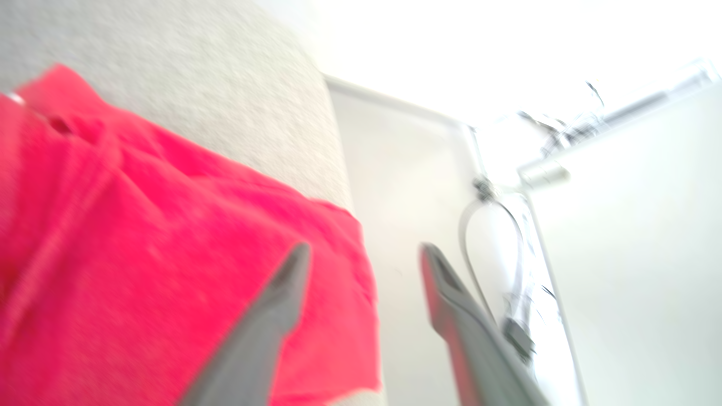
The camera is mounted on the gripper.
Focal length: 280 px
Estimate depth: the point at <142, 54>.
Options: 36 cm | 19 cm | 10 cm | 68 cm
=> 19 cm
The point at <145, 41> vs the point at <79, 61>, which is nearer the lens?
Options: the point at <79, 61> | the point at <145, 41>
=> the point at <79, 61>
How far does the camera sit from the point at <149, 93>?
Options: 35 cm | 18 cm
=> 18 cm
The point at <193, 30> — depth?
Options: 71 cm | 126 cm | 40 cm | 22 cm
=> 22 cm
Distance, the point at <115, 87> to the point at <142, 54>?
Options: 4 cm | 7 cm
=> 4 cm
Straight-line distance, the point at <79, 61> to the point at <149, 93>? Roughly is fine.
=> 4 cm
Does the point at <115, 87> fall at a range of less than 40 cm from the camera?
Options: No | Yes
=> Yes
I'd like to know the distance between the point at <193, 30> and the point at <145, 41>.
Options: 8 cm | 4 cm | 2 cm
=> 4 cm
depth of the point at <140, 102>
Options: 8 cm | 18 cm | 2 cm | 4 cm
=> 18 cm
